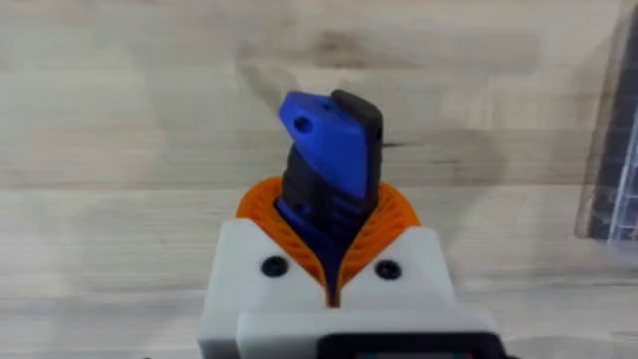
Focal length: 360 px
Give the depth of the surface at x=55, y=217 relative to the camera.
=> The surface at x=55, y=217 sits about 0.300 m away.
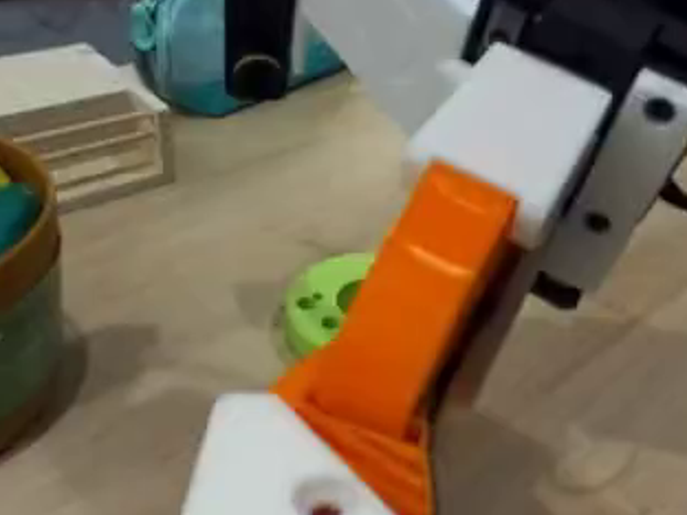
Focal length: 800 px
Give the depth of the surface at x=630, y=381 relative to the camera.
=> The surface at x=630, y=381 sits about 0.413 m away.
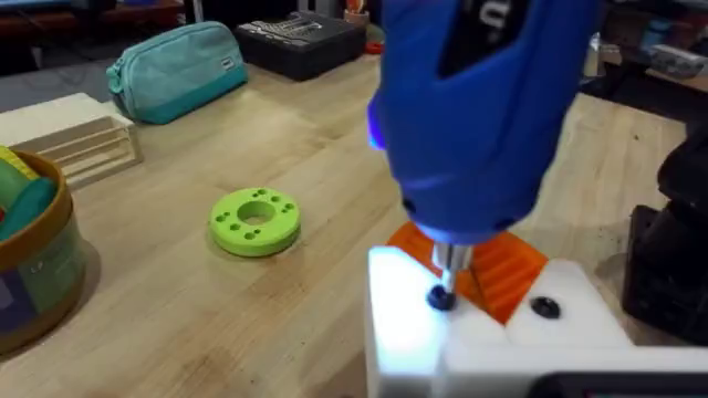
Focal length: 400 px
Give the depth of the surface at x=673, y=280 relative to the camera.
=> The surface at x=673, y=280 sits about 0.392 m away.
